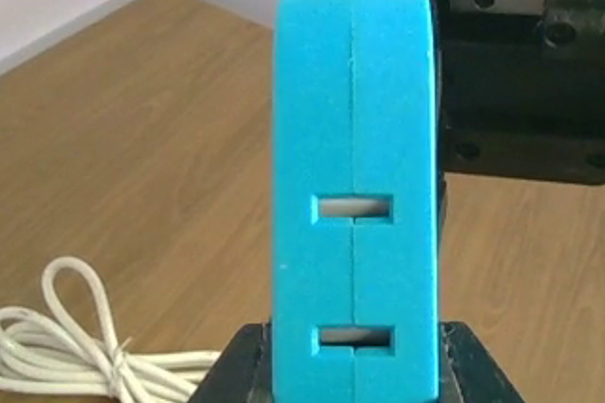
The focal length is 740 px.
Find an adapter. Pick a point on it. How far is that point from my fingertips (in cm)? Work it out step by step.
Where the fingertips would meet: pixel (358, 370), depth ≈ 9.5 cm
Adapter: pixel (356, 269), depth ≈ 7.2 cm
Ahead = object depth − fingertip depth = 7.2 − 9.5 = -2.3 cm
Right of the fingertips ≈ 0.0 cm
Down from the fingertips ≈ -1.8 cm
Distance = √(ahead² + right² + down²) = √((-2.3)² + 0.0² + (-1.8)²) = 2.9 cm
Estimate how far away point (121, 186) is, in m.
0.628
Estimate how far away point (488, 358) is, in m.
0.080
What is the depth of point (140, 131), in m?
0.691
